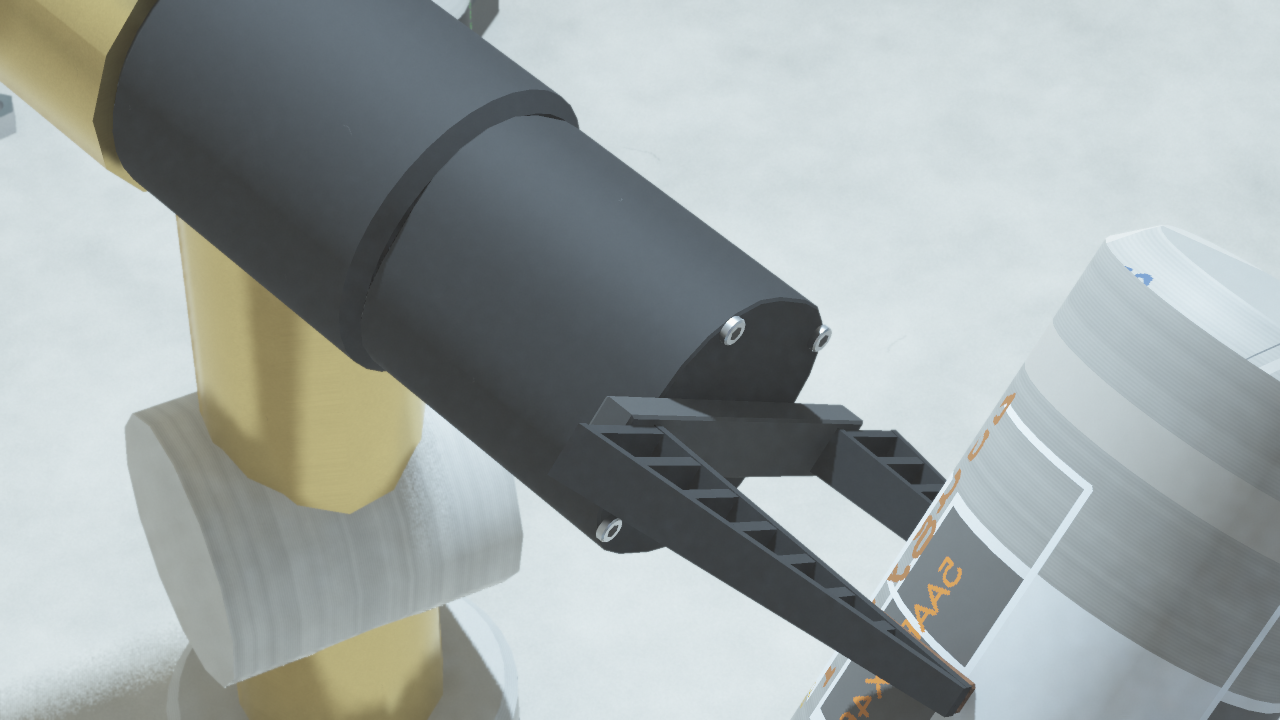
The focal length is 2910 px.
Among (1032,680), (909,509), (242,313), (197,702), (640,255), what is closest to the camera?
(1032,680)

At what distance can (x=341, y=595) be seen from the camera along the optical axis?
0.805m

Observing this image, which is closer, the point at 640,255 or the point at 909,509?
the point at 640,255

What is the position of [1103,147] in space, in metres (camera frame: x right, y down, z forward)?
(0.183, -0.084, 1.149)

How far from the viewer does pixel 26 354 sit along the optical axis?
1058mm

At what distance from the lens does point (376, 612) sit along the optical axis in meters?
0.819

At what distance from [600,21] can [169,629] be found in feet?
1.234

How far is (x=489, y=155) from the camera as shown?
19.13 inches

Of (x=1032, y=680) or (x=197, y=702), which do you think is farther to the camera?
(x=197, y=702)

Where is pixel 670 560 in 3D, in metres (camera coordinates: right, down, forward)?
(0.010, 0.067, 0.976)

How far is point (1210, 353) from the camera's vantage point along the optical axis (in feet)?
1.363

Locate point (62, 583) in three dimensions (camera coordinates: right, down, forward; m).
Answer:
(-0.193, 0.075, 0.970)

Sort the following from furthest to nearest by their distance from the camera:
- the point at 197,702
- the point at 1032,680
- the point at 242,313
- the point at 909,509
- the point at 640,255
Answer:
the point at 197,702
the point at 242,313
the point at 909,509
the point at 640,255
the point at 1032,680

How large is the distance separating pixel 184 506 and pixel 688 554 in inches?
15.23

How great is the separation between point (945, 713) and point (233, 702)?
0.489m

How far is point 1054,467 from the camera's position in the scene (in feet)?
1.404

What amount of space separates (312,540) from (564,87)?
42.3 cm

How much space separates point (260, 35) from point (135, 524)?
0.514 metres

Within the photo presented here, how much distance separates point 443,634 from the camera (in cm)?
90.3

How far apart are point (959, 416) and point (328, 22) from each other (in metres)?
0.560

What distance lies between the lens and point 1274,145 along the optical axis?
1.149 m

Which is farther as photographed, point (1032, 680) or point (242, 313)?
point (242, 313)

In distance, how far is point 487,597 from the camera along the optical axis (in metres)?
0.964
